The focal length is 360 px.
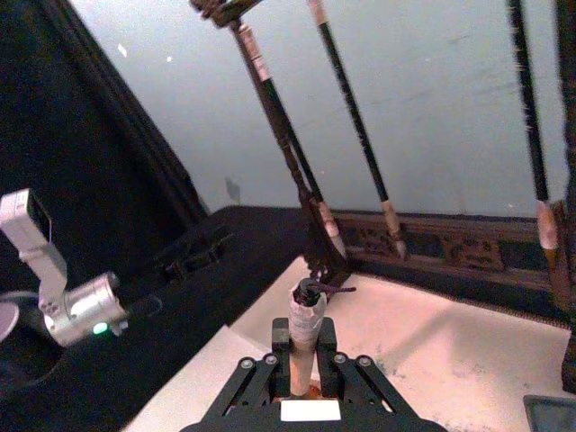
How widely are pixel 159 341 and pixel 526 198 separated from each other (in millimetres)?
538

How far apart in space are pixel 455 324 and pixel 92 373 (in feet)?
1.73

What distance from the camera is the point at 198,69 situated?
703 mm

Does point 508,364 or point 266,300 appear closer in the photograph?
point 508,364

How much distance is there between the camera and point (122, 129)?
95.1cm

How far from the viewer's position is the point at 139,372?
0.49 meters

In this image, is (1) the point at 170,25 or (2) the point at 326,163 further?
(1) the point at 170,25

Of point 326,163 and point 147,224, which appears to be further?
point 147,224

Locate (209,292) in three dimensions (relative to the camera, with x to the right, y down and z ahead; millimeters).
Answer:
(-130, 130, 601)

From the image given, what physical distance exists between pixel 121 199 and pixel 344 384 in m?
0.95

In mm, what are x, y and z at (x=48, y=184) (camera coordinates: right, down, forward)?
(-567, -75, 837)

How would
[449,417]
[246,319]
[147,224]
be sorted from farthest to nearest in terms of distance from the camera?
[147,224], [246,319], [449,417]

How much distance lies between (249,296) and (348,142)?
0.929ft

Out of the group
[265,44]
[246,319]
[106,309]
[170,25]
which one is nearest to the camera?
[106,309]

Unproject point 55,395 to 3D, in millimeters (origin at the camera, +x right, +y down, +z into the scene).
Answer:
(-354, 275, 539)

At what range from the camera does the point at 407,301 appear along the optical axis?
391mm

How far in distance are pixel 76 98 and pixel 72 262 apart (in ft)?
1.35

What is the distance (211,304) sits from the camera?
56.7 cm

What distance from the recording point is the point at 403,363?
32.9 centimetres

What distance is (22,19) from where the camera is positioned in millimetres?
824

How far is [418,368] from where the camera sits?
1.043 feet

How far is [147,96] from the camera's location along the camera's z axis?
2.989ft

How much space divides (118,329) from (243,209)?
48.5cm
